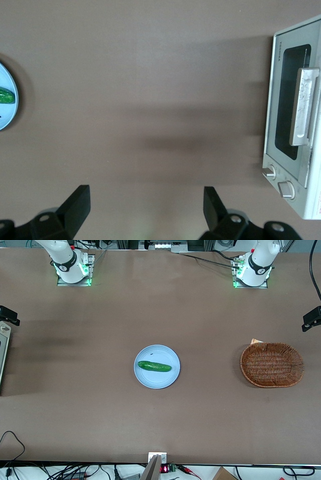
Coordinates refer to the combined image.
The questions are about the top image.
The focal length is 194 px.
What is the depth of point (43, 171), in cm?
58.3
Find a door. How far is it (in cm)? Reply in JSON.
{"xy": [286, 115], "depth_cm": 40.5}
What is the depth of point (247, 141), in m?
0.539
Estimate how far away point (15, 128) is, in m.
0.553
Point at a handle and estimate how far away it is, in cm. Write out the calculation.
Position in the image: (306, 107)
Opposite edges: (296, 145), (309, 67)
Size in pixels = sqrt((309 - 296)^2 + (145 - 67)^2) = 79 px
Actual size: about 13.4 cm
Depth = focal length * actual size / size in pixels = 194 * 13.4 / 79 = 32.9 cm
